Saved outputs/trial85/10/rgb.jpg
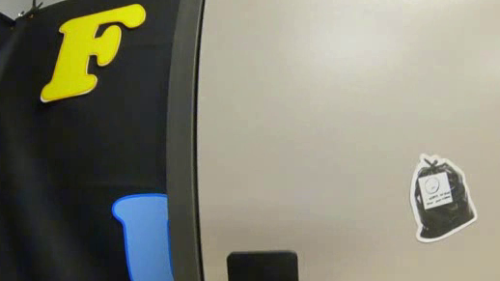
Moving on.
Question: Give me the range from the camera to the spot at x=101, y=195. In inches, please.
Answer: About 24.5 inches

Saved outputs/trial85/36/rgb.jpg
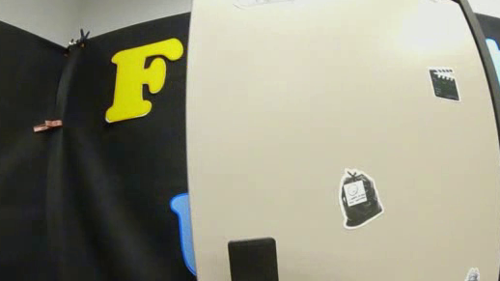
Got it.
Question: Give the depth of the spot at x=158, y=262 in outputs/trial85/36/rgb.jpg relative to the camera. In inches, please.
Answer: About 30.7 inches

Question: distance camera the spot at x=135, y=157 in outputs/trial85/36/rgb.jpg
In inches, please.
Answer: About 33.8 inches

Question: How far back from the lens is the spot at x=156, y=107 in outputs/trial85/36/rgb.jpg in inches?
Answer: About 34.3 inches

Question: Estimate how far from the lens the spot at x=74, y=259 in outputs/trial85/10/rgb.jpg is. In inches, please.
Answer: About 22.9 inches

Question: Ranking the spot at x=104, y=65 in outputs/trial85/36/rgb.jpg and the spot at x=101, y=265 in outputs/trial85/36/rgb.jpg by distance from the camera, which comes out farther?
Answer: The spot at x=104, y=65 in outputs/trial85/36/rgb.jpg

